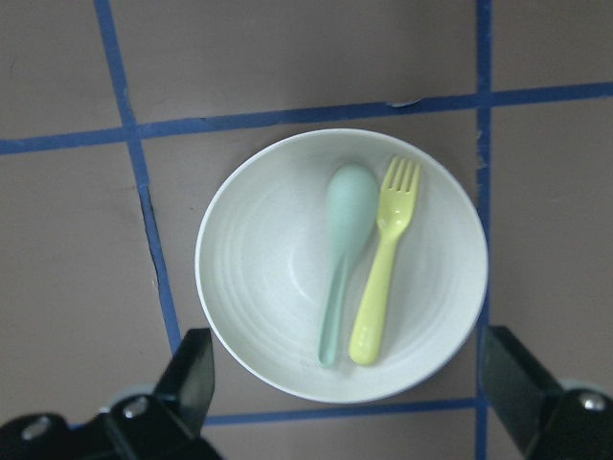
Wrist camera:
At what distance from the camera does the plate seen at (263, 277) appear (cm)? Answer: 33.5 cm.
Determine whether the gripper is lined up with the plate to a tolerance of 5 cm. Yes or no? Answer: No.
